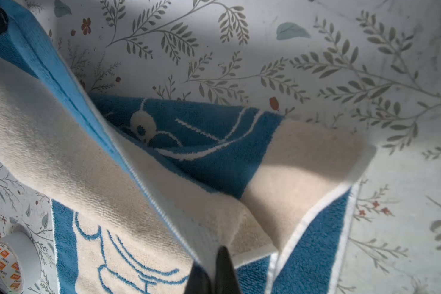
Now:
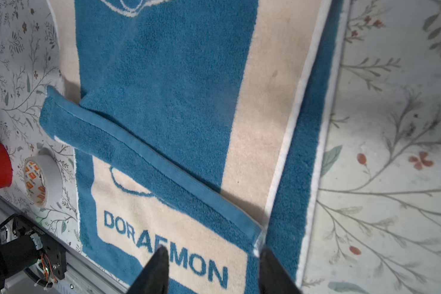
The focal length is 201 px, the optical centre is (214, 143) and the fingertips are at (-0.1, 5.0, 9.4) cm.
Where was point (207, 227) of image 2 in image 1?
out of view
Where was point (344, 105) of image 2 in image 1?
[351, 275]
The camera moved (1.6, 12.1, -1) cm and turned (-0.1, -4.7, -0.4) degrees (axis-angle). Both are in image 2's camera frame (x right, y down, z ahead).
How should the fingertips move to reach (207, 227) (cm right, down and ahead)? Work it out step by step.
In image 1: out of view, so can't triangulate
Estimated depth ~ 20.5 cm
Right of the camera ~ -0.7 cm
Down from the camera ~ 8.0 cm
Offset = (right, down, depth) - fingertips = (-0.7, 8.0, 20.5) - (-0.1, 5.0, 9.4) = (-0.6, 3.0, 11.1) cm
Is that point where the fingertips would close? no
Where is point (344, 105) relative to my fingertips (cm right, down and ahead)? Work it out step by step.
In image 1: (351, 275)
Lens distortion: small
With the camera's turn undone = (351, 275) rotated by (0.1, 4.7, 0.4) degrees = (375, 284)
Parallax in y = 284 - 105 = 179 px
Pixels from centre = 284 - 143 = 141 px
Depth = (focal length * move down - pixels from centre * move ahead) / parallax = (201 * 12.1 - 141 * (-1)) / 179 = (2432.1 - (-141)) / 179 = 2573.1 / 179 = 14.4 cm
Right of the camera = (x - centre x) * depth / focal length = (344 - 214) * 14.4 / 201 = 9.3 cm
Down from the camera = (y - centre y) * depth / focal length = (105 - 143) * 14.4 / 201 = -2.7 cm
Offset = (right, down, depth) - fingertips = (9.3, -2.7, 14.4) - (-0.1, 5.0, 9.4) = (9.4, -7.7, 5.0) cm
Is that point where the fingertips would close? no
